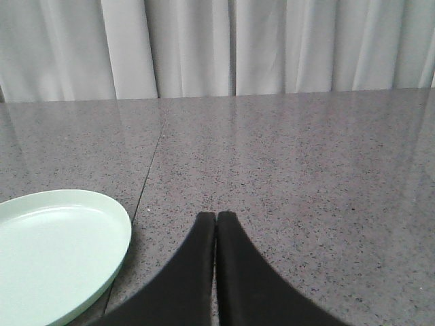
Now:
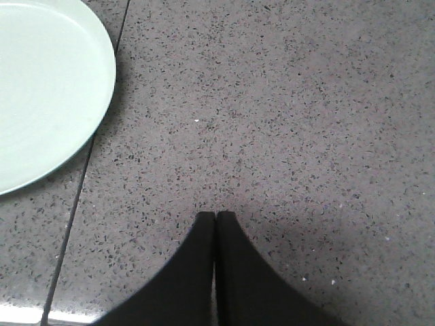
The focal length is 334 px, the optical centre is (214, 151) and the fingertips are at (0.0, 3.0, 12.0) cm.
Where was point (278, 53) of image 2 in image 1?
[258, 208]
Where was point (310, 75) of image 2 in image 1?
[288, 217]
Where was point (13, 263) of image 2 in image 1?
out of view
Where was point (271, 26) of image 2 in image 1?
[249, 194]
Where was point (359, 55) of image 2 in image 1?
[322, 200]
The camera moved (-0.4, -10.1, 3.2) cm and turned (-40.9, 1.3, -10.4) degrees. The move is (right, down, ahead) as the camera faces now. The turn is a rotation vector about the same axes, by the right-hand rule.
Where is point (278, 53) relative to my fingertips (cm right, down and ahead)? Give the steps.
Match in image 1: (258, 208)
Lens distortion: small
Without the rotation = (258, 208) rotated by (40.9, -1.3, 10.4) degrees = (268, -41)
Disparity in y = -41 - 53 = -94 px
Pixels from centre = -41 - 151 = -192 px
Depth = (focal length · move down - pixels from centre · move ahead) / disparity = (334 · (-10.1) - (-192) · 3.2) / (-94) = (-3373.4 - (-614.4)) / (-94) = -2759 / (-94) = 29.4 cm
Right of the camera = (x - centre x) · depth / focal length = (278 - 214) · 29.4 / 334 = 5.6 cm
Down from the camera = (y - centre y) · depth / focal length = (53 - 151) · 29.4 / 334 = -8.6 cm
Offset = (right, down, depth) - fingertips = (5.6, -8.6, 29.4) - (0.0, 3.0, 12.0) = (5.6, -11.6, 17.4) cm
Would closing now pinch that exact spot? no
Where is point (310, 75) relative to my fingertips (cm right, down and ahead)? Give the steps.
Match in image 1: (288, 217)
Lens distortion: small
Without the rotation = (288, 217) rotated by (40.9, -1.3, 10.4) degrees = (297, -23)
Disparity in y = -23 - 75 = -98 px
Pixels from centre = -23 - 151 = -174 px
Depth = (focal length · move down - pixels from centre · move ahead) / disparity = (334 · (-10.1) - (-174) · 3.2) / (-98) = (-3373.4 - (-556.8)) / (-98) = -2816.6 / (-98) = 28.7 cm
Right of the camera = (x - centre x) · depth / focal length = (310 - 214) · 28.7 / 334 = 8.2 cm
Down from the camera = (y - centre y) · depth / focal length = (75 - 151) · 28.7 / 334 = -6.5 cm
Offset = (right, down, depth) - fingertips = (8.2, -6.5, 28.7) - (0.0, 3.0, 12.0) = (8.2, -9.5, 16.7) cm
Would closing now pinch that exact spot? no
